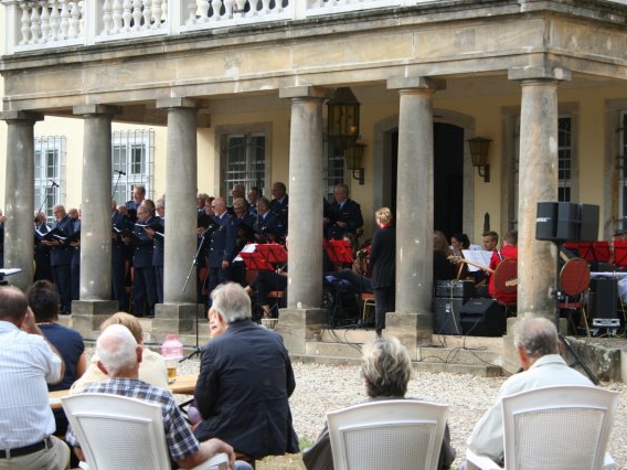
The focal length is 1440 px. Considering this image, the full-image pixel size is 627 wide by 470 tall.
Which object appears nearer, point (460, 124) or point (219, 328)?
point (219, 328)

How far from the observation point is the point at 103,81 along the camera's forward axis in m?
20.7

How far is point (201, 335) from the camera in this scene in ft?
64.6

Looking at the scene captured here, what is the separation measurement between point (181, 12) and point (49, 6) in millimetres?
3002

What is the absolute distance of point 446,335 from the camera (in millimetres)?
17296

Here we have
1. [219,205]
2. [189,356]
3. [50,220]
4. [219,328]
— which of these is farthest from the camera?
[50,220]

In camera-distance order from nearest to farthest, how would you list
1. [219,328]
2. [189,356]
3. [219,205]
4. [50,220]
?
[219,328]
[189,356]
[219,205]
[50,220]

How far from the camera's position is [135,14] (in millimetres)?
20388

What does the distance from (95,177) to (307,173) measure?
3953mm

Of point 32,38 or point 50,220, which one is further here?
point 50,220

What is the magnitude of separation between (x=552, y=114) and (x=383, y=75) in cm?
236

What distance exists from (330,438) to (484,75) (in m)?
10.9

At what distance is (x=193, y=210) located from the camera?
65.5 ft

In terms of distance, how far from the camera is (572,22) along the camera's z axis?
1627 centimetres

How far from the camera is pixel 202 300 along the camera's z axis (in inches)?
844

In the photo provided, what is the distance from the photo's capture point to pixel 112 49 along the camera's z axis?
2042 cm

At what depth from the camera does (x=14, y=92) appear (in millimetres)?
21847

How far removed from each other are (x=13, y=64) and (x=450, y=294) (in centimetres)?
824

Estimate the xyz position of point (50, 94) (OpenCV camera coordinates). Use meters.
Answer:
(-3.91, -2.09, 21.39)

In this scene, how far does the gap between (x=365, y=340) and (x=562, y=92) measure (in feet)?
15.4

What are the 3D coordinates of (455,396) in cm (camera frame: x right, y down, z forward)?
(147, 167, 1487)

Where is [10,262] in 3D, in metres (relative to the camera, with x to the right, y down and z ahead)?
(-4.63, 0.41, 22.02)

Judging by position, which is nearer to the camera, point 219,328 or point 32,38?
point 219,328
